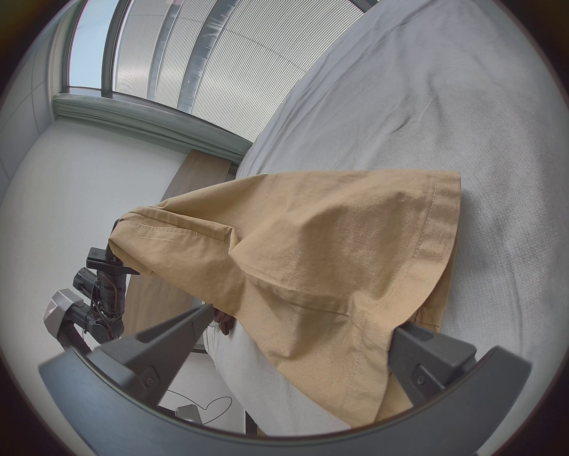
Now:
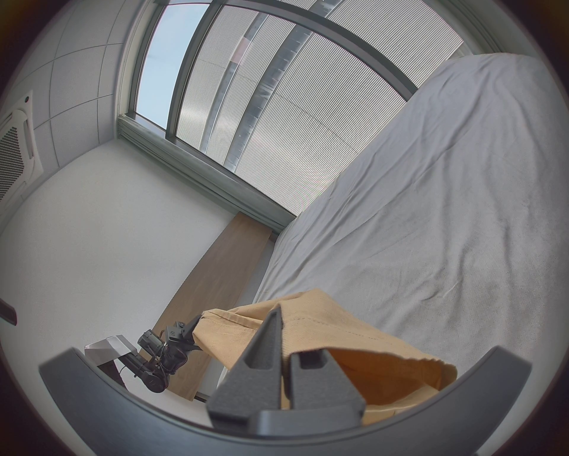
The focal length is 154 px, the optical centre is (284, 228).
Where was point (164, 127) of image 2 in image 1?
[98, 87]
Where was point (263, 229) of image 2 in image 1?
[221, 163]
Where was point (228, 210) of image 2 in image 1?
[181, 151]
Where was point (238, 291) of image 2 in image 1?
hidden
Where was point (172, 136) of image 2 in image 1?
[108, 91]
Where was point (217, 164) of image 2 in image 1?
[162, 105]
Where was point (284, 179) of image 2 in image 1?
[235, 103]
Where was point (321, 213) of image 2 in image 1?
[275, 124]
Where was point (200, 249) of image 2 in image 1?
[157, 197]
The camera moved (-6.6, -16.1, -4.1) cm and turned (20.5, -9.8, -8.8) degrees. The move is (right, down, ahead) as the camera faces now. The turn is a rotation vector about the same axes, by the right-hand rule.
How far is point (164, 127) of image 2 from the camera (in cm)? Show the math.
In image 1: (98, 87)
Lens distortion: too large to triangulate
Estimated depth ≈ 130.7 cm
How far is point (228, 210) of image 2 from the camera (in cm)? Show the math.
In image 1: (181, 151)
Lens distortion: too large to triangulate
Estimated depth ≈ 153.9 cm
